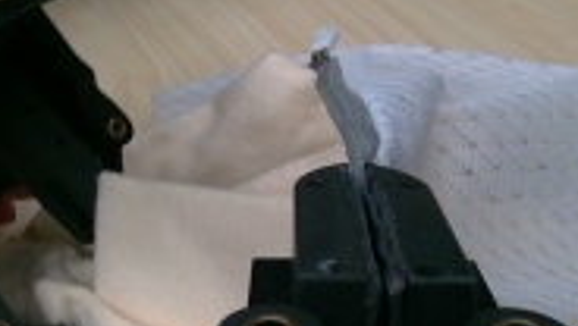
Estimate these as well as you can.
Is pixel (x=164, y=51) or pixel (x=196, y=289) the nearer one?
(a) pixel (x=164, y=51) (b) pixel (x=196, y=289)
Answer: b
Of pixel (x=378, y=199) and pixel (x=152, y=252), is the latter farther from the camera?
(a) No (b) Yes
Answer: b
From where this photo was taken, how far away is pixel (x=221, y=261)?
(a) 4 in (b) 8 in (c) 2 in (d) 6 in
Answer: d
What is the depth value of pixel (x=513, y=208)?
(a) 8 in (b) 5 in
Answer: a
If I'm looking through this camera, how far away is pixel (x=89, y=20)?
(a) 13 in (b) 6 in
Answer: a
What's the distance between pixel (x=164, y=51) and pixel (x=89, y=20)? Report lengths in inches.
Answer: 2 in
